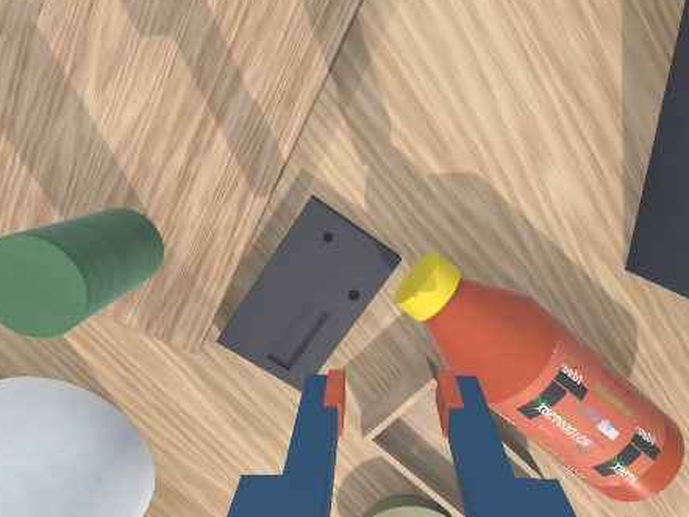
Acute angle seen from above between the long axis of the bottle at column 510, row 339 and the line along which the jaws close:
40 degrees
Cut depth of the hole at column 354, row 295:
0.004 meters
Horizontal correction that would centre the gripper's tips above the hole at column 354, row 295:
0.022 meters
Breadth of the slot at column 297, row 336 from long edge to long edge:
0.014 meters
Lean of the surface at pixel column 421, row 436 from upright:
90 degrees
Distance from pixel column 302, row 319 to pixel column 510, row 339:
0.101 meters
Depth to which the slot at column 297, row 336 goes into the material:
0.003 meters
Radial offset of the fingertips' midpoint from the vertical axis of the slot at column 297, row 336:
0.043 meters
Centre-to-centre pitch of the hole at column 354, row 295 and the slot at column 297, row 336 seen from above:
0.036 meters
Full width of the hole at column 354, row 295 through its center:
0.006 meters
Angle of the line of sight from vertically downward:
14 degrees
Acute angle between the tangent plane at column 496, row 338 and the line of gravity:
63 degrees
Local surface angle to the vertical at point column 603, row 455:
78 degrees
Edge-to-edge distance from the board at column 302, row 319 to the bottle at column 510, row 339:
0.006 meters
